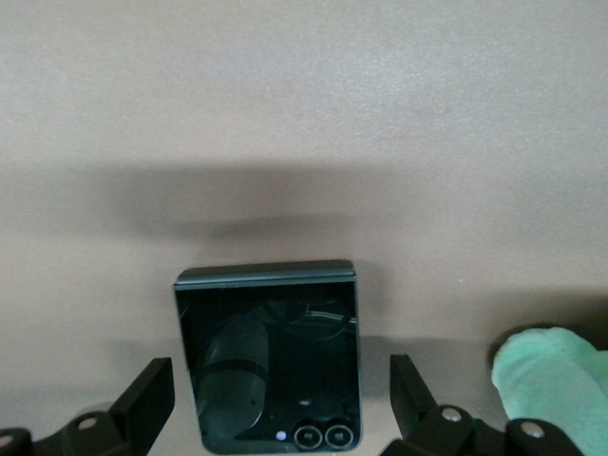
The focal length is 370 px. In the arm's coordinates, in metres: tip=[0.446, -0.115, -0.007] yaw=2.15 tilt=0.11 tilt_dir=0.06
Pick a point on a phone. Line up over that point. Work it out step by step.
Phone: pixel (269, 357)
Spot straight below the gripper: (282, 363)
Offset right in the picture: about -0.002 m
Offset up in the picture: about 0.013 m
Picture right, in the arm's axes = (cos(yaw), sin(yaw)) = (cos(2.15), sin(2.15)) = (-0.547, 0.837)
Picture up, in the arm's axes = (-sin(yaw), cos(yaw)) = (-0.837, -0.547)
Move = offset right * picture right + offset up * picture up = -0.002 * (-0.547, 0.837) + 0.013 * (-0.837, -0.547) = (-0.010, -0.009) m
New position = tip + move = (0.446, -0.115) + (-0.010, -0.009) = (0.436, -0.124) m
Distance to move = sqrt((-0.010)^2 + (-0.009)^2) = 0.013 m
Lined up to begin with (within 0.02 m)? 0.013 < 0.02, so yes
